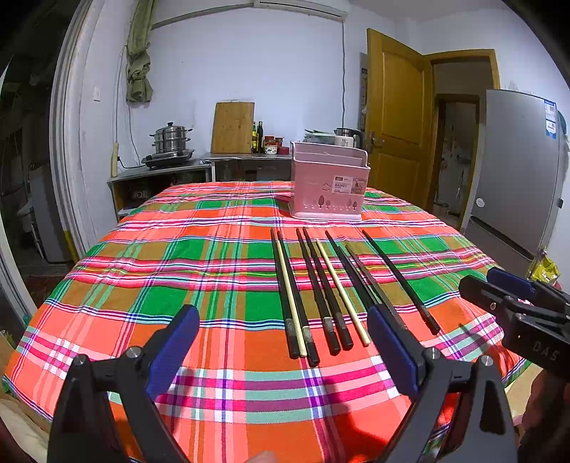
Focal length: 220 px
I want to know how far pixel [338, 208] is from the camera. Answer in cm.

about 41.1 cm

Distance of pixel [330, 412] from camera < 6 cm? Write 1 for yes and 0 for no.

0

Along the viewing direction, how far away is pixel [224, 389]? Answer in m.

about 0.124 m

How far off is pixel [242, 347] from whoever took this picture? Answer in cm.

about 16.0 cm

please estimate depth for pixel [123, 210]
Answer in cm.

about 123.6 cm

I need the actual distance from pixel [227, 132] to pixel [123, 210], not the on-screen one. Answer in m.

about 0.984 m

